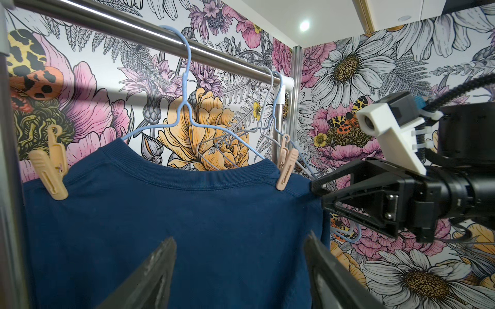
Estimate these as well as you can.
Input: How far should you strafe to line up with the peach plastic spring clothespin at 50,166 (centimetres)? Round it. Spell it out.
Output: twenty centimetres to the left
Input: In gripper-forward terms, how far away is the peach plastic spring clothespin at 50,166 from the tips (centimetres)? Round it. Spell it out.
Output: nine centimetres
Input: After going 13 centimetres forward, am I still short of the navy t-shirt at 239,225?
Output: no
